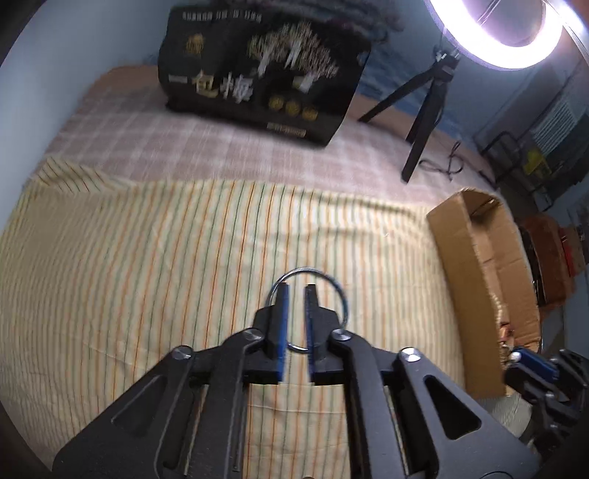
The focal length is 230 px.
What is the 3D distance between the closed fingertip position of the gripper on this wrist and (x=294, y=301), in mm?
50

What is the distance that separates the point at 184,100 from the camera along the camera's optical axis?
0.22 m

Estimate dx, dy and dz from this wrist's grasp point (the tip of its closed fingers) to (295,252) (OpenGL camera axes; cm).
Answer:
(0.0, 1.8, -6.4)

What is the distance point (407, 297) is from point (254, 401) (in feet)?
0.56

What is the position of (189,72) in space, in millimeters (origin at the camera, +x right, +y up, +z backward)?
(-121, 184, -192)

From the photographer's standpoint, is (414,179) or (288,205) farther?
(414,179)

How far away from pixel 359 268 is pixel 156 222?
18.7 cm

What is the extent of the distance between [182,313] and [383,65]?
974mm

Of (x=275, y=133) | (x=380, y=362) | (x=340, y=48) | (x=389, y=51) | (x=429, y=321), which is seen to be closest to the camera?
(x=380, y=362)

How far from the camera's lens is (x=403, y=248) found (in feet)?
0.75

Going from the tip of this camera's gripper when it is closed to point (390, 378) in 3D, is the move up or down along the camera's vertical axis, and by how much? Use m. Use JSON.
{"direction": "down", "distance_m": 0.018}

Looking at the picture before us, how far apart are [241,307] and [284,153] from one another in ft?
0.56

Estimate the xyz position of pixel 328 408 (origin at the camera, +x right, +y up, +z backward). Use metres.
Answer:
(0.027, -0.141, -0.140)

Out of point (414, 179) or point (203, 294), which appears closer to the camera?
point (203, 294)

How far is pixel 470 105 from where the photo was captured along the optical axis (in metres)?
1.25

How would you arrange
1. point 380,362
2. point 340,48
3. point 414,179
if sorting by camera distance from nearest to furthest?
point 380,362 < point 340,48 < point 414,179

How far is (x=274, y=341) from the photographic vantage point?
0.07m

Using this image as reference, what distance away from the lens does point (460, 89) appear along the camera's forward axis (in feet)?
3.77

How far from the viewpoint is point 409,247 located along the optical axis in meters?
0.23

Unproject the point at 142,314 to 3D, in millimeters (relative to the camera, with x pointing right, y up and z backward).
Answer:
(-116, -62, -135)

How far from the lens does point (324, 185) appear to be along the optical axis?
0.784ft

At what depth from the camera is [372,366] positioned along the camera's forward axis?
0.205 feet

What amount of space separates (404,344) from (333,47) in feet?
1.00

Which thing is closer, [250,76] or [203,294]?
[203,294]

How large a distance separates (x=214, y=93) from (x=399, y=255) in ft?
0.90

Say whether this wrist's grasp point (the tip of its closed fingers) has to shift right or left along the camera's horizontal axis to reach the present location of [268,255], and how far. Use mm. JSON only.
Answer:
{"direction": "left", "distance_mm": 22}

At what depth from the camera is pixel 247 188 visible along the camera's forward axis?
209mm
